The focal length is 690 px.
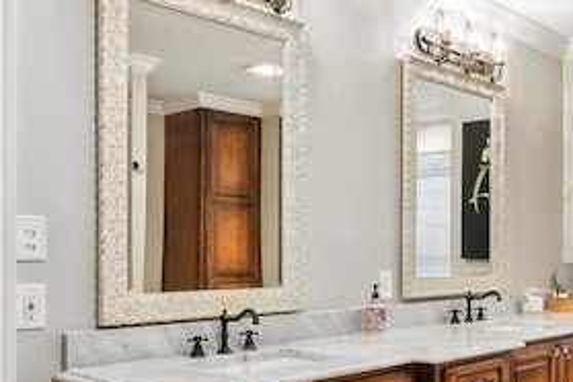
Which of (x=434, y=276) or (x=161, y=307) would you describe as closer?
(x=161, y=307)

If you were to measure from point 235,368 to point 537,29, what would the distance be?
286 cm

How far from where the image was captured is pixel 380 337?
2.76 meters

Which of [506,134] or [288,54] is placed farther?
[506,134]

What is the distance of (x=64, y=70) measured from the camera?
7.40ft

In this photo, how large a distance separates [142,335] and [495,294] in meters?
2.06

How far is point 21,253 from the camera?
83.2 inches

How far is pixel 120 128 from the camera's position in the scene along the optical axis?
232 cm

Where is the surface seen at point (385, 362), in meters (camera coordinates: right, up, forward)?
(0.32, -0.55, 2.17)

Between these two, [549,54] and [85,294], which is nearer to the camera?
[85,294]

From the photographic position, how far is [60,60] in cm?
225

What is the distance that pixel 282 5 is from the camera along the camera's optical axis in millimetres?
2720

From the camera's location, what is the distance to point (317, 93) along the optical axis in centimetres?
291

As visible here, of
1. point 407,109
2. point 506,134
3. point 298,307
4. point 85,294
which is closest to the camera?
point 85,294

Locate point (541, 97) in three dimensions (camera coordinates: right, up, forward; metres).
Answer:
(1.53, 0.57, 4.06)

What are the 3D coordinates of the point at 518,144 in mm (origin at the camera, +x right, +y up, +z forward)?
(1339, 270, 3891)

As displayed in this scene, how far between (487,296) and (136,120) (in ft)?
6.93

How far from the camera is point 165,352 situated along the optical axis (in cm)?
235

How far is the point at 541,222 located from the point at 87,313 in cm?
277

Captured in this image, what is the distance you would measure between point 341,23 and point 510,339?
4.93 ft

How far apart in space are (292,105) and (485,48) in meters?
1.44

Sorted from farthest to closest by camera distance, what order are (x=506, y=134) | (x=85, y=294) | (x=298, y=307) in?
(x=506, y=134)
(x=298, y=307)
(x=85, y=294)

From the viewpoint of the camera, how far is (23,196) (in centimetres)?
214
